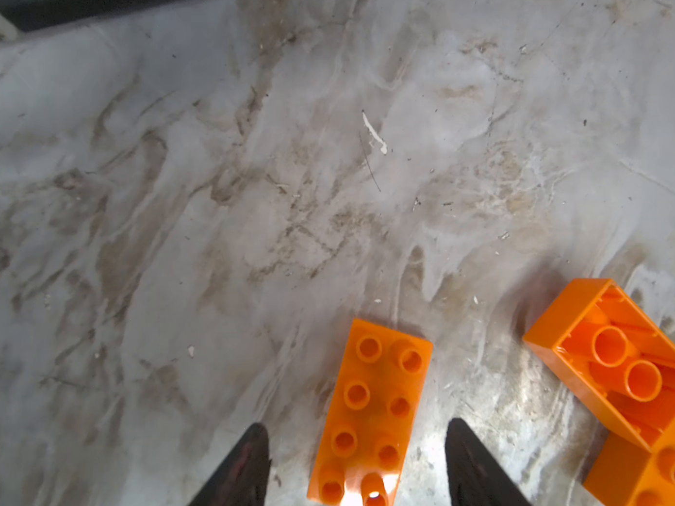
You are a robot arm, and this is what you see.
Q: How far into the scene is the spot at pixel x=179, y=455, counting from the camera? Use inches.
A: 5.1 inches
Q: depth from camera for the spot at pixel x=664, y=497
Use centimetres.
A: 10.5 centimetres
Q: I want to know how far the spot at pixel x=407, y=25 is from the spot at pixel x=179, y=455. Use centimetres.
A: 18.8 centimetres
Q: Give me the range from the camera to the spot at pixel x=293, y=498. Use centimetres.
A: 12.7 centimetres
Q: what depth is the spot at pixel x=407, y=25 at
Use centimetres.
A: 13.8 centimetres
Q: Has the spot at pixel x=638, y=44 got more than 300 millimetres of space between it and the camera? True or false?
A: false
